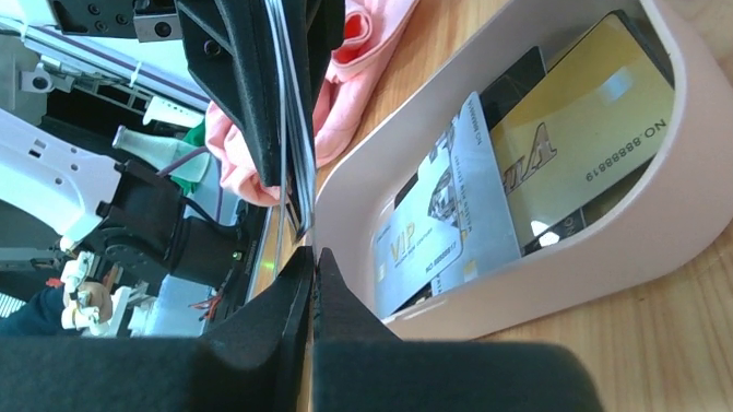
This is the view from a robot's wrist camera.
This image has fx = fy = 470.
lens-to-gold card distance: 14.3cm.
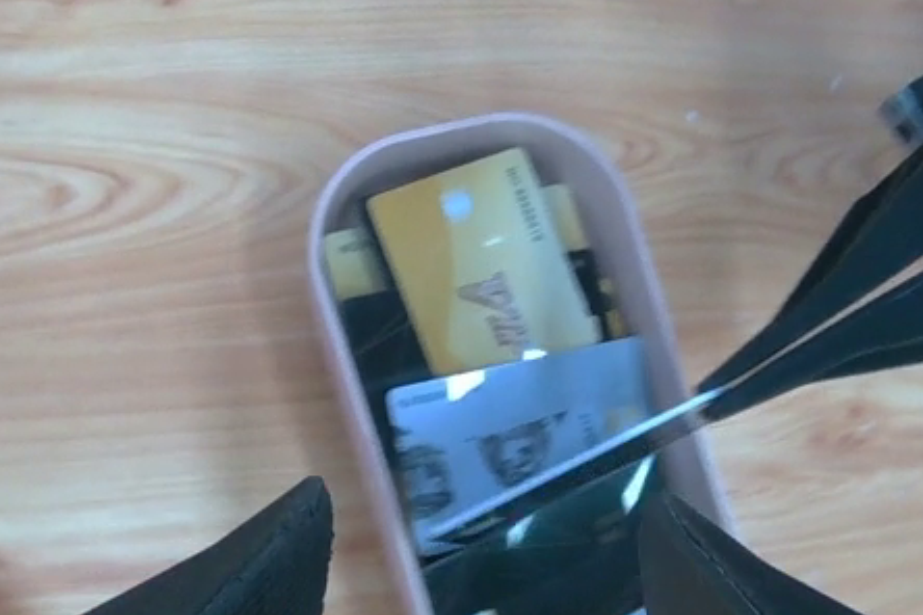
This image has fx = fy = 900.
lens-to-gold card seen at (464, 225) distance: 28.4cm.
